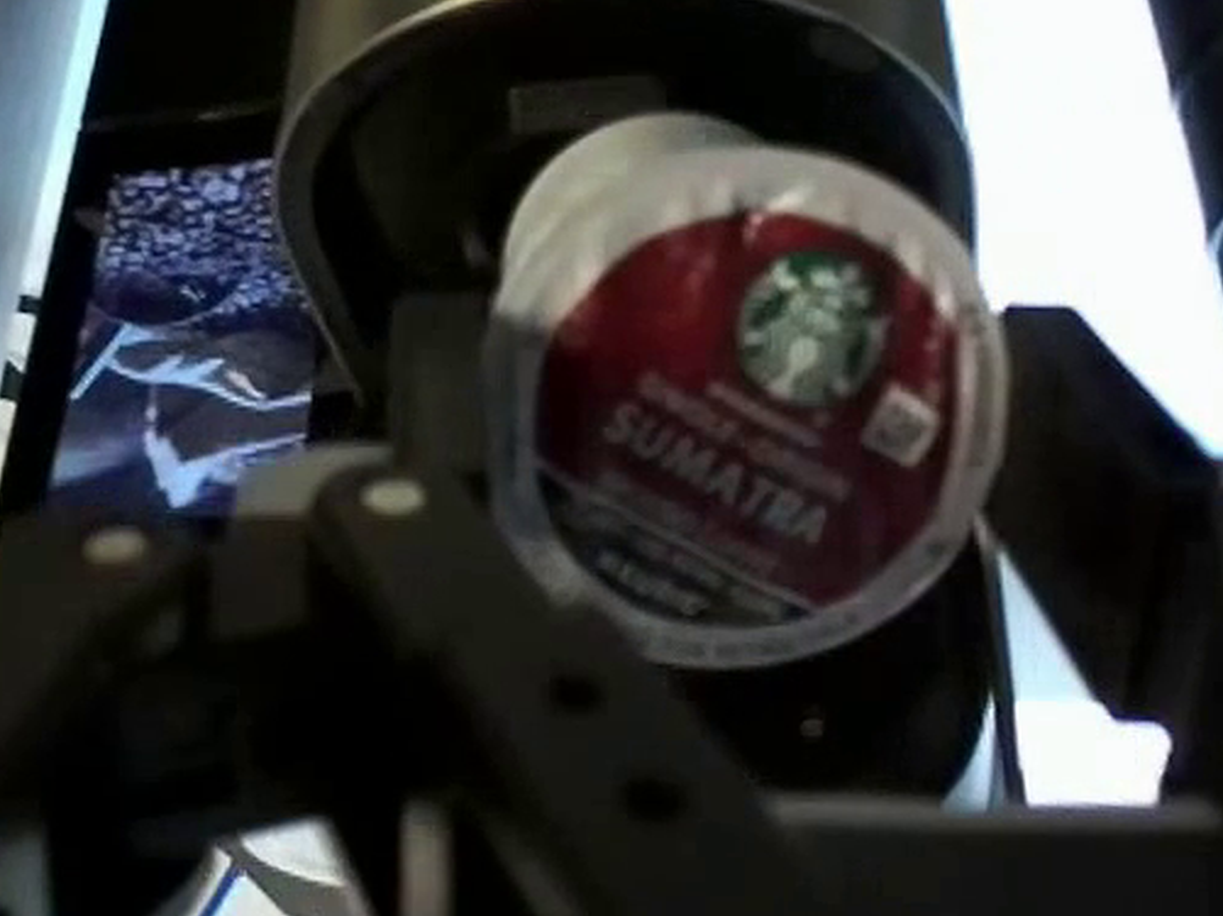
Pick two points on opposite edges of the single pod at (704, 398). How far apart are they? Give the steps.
Real span ≈ 4.5 cm
Edges: (485, 334), (989, 481)
Span in the image = √((989 - 485)² + (481 - 334)²) = 525 px
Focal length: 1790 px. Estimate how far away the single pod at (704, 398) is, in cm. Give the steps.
Distance from the camera = focal length · real span / span in the image = 1790 · 4.5 / 525 = 15.3 cm
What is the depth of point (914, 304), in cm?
15.0
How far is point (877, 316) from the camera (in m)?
0.150
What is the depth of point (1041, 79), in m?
0.684
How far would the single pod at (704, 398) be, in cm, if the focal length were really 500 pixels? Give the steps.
Distance from the camera = focal length · real span / span in the image = 500 · 4.5 / 525 = 4.3 cm
